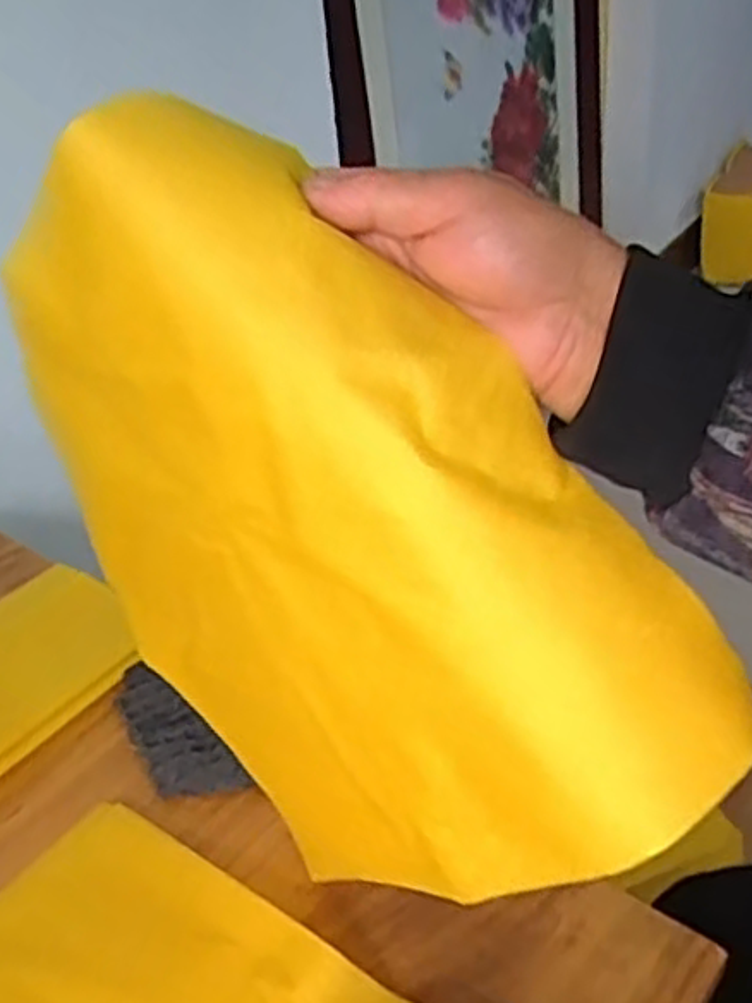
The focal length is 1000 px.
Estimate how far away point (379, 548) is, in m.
0.355
